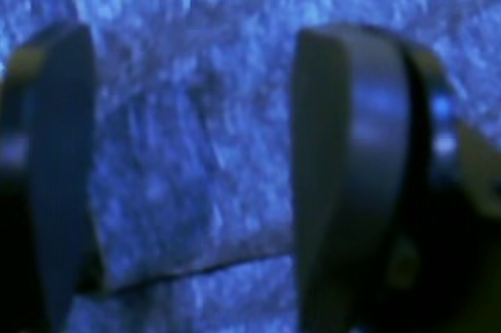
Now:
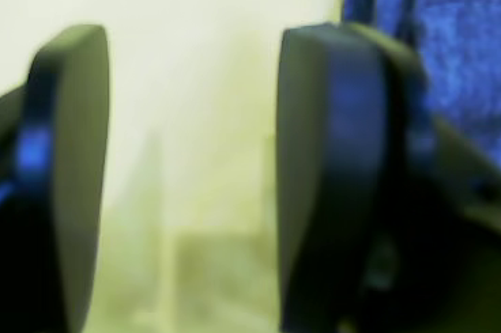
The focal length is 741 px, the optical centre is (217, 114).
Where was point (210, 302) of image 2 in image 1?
out of view
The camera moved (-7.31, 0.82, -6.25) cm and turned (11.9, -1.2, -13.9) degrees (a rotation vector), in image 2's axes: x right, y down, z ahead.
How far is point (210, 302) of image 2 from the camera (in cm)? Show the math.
In image 1: out of view, so can't triangulate
Depth by eye ~ 20.4 cm
